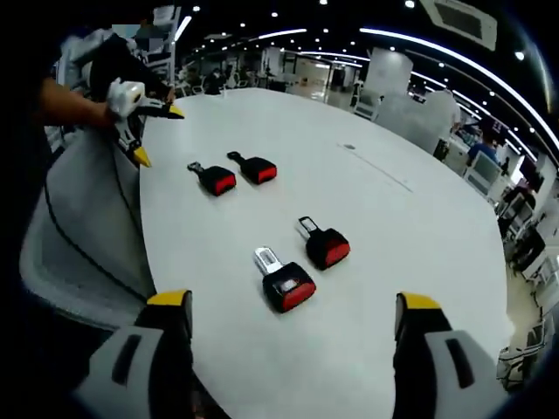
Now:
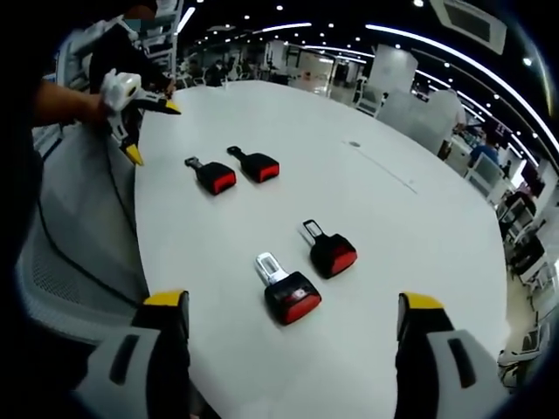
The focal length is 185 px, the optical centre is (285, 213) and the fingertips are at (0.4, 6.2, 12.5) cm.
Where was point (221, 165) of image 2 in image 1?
[222, 168]
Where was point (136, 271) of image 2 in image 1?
[142, 267]
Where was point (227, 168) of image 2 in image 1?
[227, 171]
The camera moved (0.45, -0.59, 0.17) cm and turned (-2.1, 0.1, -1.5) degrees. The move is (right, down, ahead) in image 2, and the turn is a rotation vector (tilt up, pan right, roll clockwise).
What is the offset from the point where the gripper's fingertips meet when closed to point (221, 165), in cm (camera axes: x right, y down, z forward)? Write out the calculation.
Match in image 1: (222, 168)
Lens distortion: small
Corrected for the turn = (222, 168) rotated by (2.1, -0.1, 1.5) degrees = (222, 159)
Shift in y = 159 − 165 = -6 px, too small to triangulate
Estimated depth ≈ 31.1 cm
Right of the camera ≈ -11.6 cm
Down from the camera ≈ -8.6 cm
From the fingertips = (right, down, depth) − fingertips = (-11.6, -8.6, 31.1) − (0.4, 6.2, 12.5) = (-12.0, -14.8, 18.6) cm
Between the fingers? no
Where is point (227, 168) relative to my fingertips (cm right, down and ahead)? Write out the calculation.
Match in image 1: (227, 171)
Lens distortion: small
Corrected for the turn = (227, 171) rotated by (2.1, -0.1, 1.5) degrees = (227, 162)
Shift in y = 162 − 168 = -6 px, too small to triangulate
Estimated depth ≈ 30.8 cm
Right of the camera ≈ -10.3 cm
Down from the camera ≈ -8.0 cm
From the fingertips = (right, down, depth) − fingertips = (-10.3, -8.0, 30.8) − (0.4, 6.2, 12.5) = (-10.7, -14.2, 18.3) cm
Between the fingers? no
